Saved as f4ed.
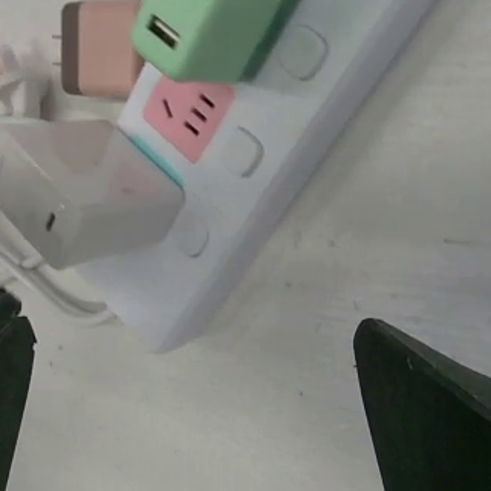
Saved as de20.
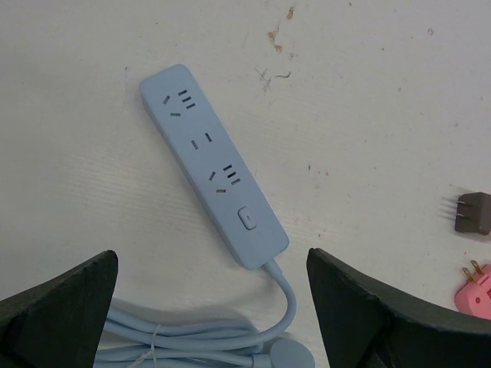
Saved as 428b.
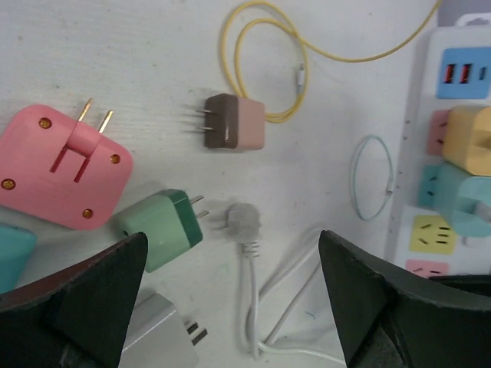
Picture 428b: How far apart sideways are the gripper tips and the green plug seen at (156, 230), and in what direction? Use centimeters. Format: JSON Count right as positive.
{"right_cm": -5.1}
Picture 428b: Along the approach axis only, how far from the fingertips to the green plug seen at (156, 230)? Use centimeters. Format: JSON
{"estimate_cm": 2.4}
